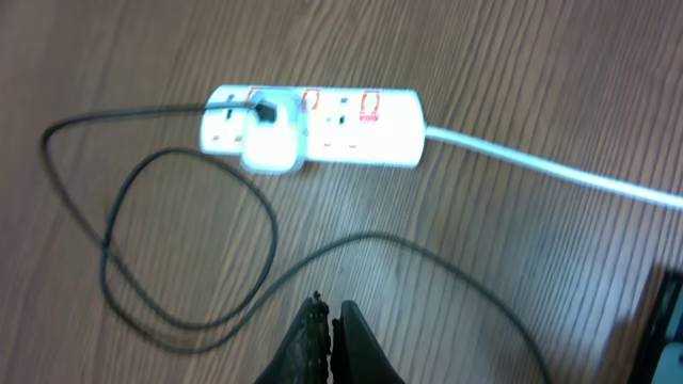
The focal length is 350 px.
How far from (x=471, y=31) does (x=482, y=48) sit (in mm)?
19

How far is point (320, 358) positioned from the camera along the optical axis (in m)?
0.063

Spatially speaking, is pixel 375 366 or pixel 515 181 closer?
pixel 375 366

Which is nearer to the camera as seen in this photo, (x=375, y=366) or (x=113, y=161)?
(x=375, y=366)

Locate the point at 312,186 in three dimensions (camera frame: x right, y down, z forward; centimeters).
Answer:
(-2.5, -0.4, 33.4)

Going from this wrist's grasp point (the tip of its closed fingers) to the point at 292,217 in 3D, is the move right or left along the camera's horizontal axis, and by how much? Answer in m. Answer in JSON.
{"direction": "left", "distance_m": 0.044}

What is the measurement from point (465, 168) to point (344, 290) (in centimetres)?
15.8

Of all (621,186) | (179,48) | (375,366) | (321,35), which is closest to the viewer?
(375,366)

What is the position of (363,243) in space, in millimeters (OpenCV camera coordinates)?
(23, 50, 324)

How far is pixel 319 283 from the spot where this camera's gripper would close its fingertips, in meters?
0.242

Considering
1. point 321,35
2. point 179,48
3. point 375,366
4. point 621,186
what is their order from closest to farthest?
point 375,366 → point 621,186 → point 321,35 → point 179,48

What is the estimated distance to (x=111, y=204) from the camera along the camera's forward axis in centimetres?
37.4

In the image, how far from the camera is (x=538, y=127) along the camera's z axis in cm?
29.9

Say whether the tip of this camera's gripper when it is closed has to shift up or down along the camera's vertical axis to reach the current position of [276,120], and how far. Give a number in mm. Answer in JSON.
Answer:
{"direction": "up", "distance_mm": 92}

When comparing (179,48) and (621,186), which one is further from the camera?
(179,48)

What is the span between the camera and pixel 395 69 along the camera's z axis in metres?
0.323

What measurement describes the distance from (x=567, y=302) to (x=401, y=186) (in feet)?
0.558

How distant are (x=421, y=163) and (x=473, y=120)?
6.0 cm

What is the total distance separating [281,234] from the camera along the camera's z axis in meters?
0.338

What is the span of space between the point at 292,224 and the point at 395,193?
10.2 cm

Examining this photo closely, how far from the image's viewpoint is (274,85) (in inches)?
13.51

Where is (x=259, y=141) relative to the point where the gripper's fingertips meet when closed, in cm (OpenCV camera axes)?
(-6.5, -7.6, 19.3)

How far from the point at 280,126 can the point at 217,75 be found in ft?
0.421

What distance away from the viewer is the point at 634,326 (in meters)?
0.281

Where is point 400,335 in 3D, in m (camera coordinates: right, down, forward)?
(0.057, 0.132, 0.315)

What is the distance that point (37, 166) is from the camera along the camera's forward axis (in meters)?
0.394

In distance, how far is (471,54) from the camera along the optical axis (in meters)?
0.312
